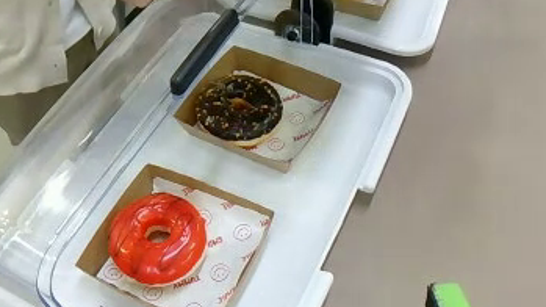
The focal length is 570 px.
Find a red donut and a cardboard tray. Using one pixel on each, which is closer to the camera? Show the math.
Red donut: at (146, 257), depth ≈ 48.3 cm
Cardboard tray: at (240, 58), depth ≈ 65.4 cm
Compare the depths: 48.3 < 65.4
Closer: red donut
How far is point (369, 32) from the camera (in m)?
0.69
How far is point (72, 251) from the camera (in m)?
0.50
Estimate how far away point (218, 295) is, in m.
0.49
